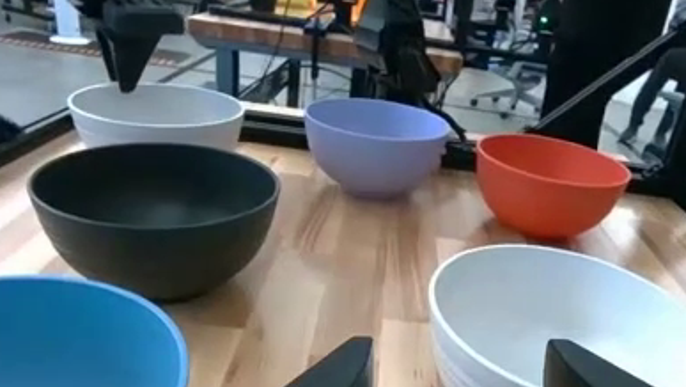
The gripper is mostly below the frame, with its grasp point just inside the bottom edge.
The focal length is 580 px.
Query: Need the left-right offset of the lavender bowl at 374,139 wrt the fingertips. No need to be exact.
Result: Left 2 inches
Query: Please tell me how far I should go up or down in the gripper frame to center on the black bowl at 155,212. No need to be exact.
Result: Down 2 inches
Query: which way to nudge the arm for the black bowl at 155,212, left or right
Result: Left
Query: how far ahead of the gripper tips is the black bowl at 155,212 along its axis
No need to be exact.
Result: 12 inches
